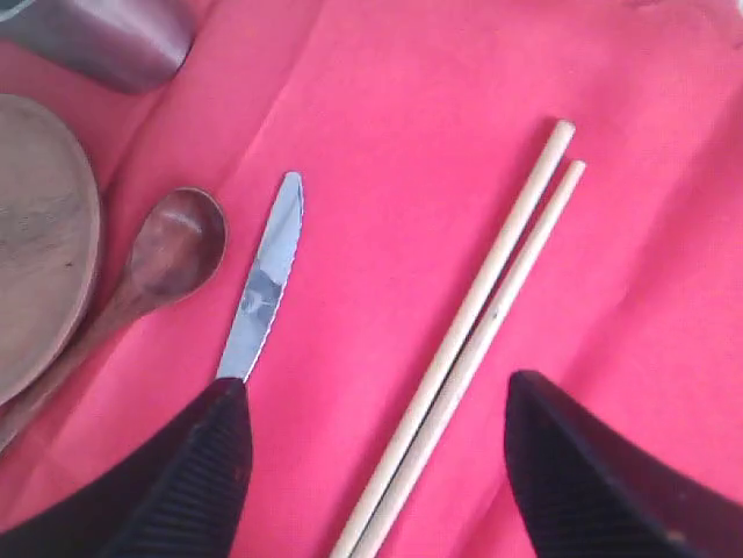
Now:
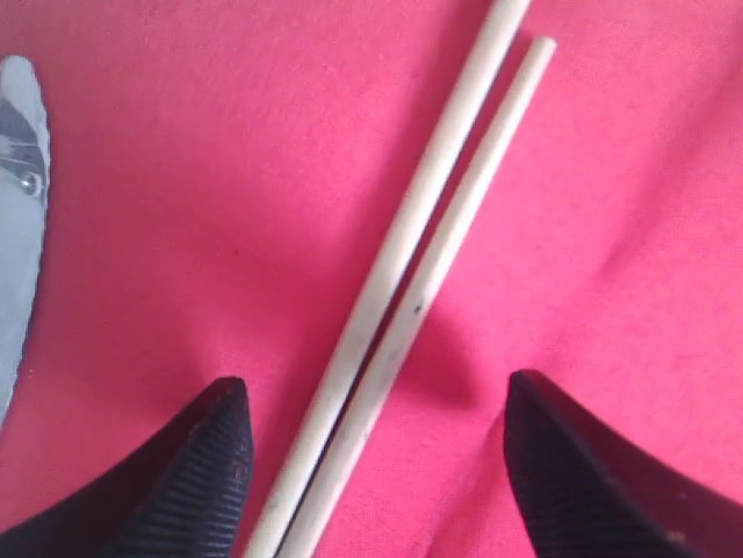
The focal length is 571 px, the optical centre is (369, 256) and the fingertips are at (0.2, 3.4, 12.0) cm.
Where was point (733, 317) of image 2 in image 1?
[718, 340]
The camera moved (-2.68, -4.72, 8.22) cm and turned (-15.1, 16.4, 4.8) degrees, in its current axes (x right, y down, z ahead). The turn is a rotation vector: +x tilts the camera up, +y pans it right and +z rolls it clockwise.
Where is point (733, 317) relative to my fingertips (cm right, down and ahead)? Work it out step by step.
In image 1: (718, 340)
Lens distortion: small
With the camera's turn undone = (718, 340) rotated by (15.1, -16.4, -4.8) degrees = (521, 167)
Shift in x = 521 - 733 = -212 px
Pixels from centre = 521 - 369 = 152 px
Depth = (focal length * move right - pixels from centre * move ahead) / shift = (571 * (-2.68) - 152 * 8.22) / (-212) = (-1530.28 - 1249.44) / (-212) = -2779.72 / (-212) = 13.1 cm
Right of the camera: about 8.2 cm
Down from the camera: about 1.4 cm
Offset = (right, down, depth) - fingertips = (8.2, 1.4, 13.1) - (0.2, 3.4, 12.0) = (8.0, -2.0, 1.1) cm
If I closed now, would that point be between the fingertips? no
